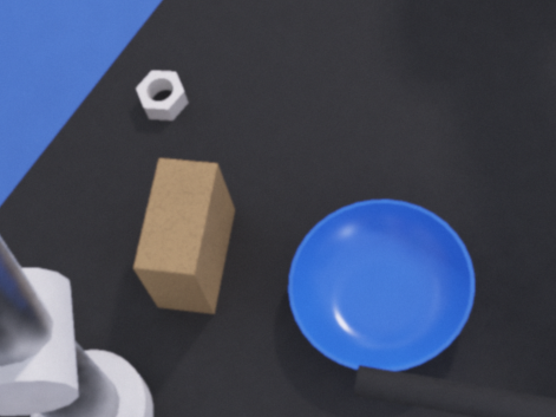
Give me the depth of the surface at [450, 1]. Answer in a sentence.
The distance between the camera and the surface at [450, 1] comes out to 101.9 cm.
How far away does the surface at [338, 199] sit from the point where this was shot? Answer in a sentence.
The z-distance from the camera to the surface at [338, 199] is 94.8 cm.
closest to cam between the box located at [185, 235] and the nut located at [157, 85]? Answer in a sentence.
Weighing the box located at [185, 235] against the nut located at [157, 85] for camera distance, the nearer is the box.
